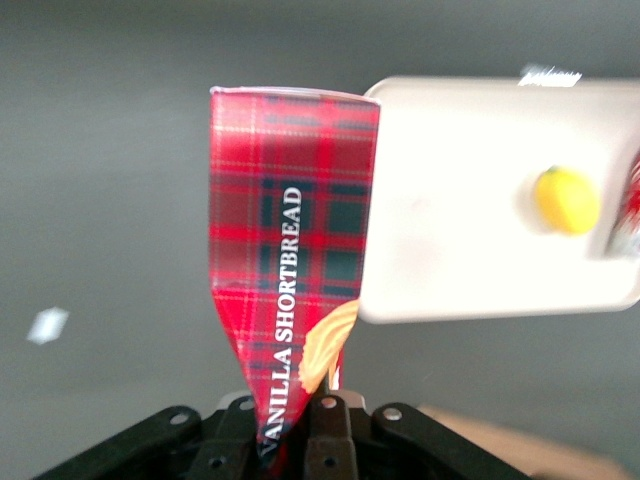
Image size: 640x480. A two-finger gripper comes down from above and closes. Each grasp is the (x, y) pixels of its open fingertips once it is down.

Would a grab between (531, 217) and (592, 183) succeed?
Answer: Yes

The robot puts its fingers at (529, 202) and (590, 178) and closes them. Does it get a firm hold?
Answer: Yes

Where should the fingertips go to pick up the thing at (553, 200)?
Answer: [[527, 209], [594, 182]]

